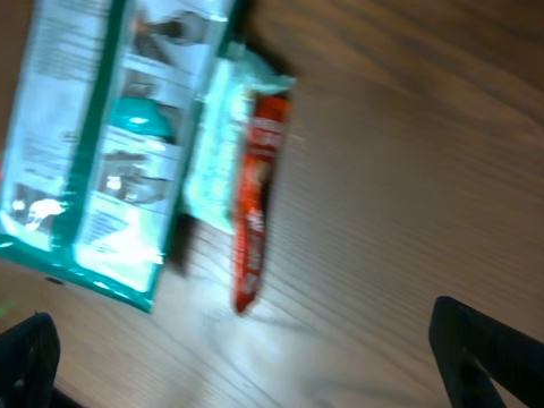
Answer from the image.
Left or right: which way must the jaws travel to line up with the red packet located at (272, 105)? right
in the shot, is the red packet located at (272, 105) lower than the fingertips no
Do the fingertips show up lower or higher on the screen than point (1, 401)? higher
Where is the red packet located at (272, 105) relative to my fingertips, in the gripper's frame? 0.024 m to the right / 0.028 m up / 0.176 m forward
